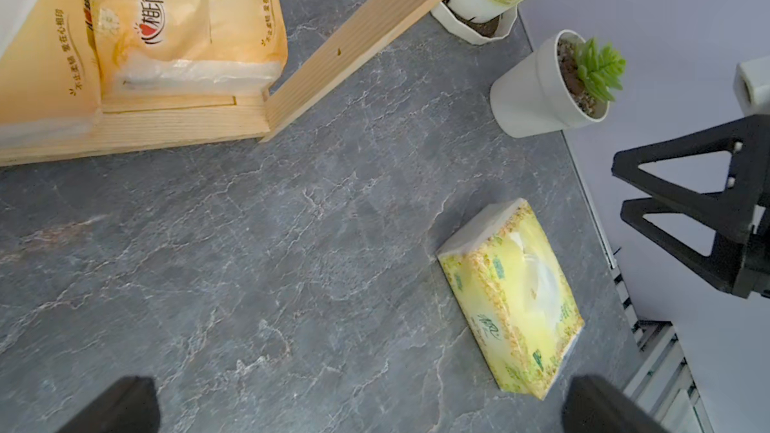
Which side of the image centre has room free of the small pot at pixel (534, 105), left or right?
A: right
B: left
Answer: B
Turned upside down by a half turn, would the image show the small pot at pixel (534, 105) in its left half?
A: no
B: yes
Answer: B
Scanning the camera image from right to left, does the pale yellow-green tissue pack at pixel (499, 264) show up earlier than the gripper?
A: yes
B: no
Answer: A
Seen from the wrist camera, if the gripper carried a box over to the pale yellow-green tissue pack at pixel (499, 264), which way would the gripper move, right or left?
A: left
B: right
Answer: B
